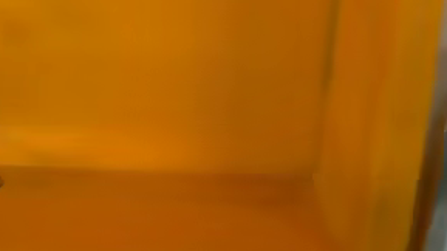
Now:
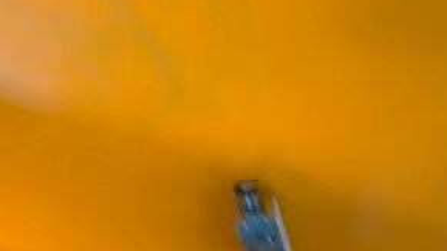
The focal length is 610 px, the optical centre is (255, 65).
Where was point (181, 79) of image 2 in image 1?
out of view
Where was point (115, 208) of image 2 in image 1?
out of view
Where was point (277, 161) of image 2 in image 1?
out of view
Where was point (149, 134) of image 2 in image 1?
out of view
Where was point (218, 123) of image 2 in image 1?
out of view
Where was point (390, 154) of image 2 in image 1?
out of view
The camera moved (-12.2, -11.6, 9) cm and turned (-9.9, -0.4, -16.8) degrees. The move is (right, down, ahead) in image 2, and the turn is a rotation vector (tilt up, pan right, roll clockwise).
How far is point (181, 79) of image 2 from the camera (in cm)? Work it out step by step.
Match in image 1: out of view, so can't triangulate
Depth ≈ 14.4 cm
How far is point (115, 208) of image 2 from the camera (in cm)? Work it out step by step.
Match in image 1: out of view, so can't triangulate
Depth ≈ 16.0 cm
